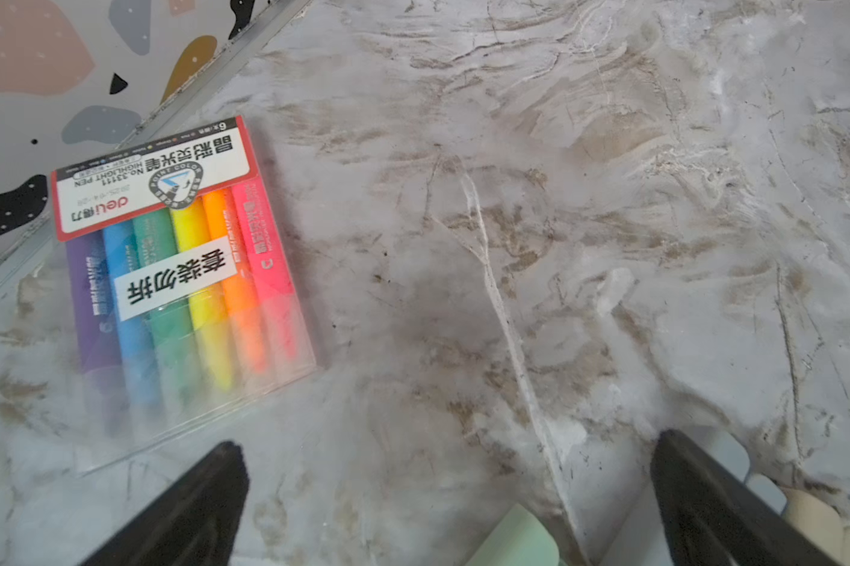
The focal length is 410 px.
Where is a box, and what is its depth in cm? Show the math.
Location: (189, 319)
Opposite edges: (120, 151), (201, 424)
Size in the image = √((201 - 120)² + (424 - 151)²) = 285 px
Physical size ≈ 13.4 cm
Distance from the camera = focal length × physical size / size in the image = 410 × 13.4 / 285 = 19.3 cm
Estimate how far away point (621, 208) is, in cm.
23.0
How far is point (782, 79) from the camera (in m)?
0.273
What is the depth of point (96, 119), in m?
0.262
